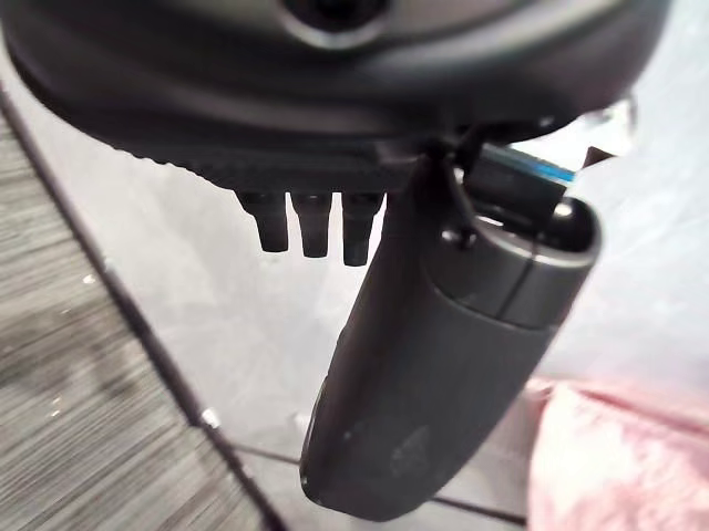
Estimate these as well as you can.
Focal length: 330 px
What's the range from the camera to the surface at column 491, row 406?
Its depth is about 0.069 m.
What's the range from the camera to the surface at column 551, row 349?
Its depth is about 0.221 m.
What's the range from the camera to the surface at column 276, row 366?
Its depth is about 0.451 m.
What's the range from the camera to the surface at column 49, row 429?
Its depth is about 0.537 m.
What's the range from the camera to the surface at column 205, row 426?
Its depth is about 0.722 m.
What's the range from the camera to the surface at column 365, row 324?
Its depth is about 0.077 m.
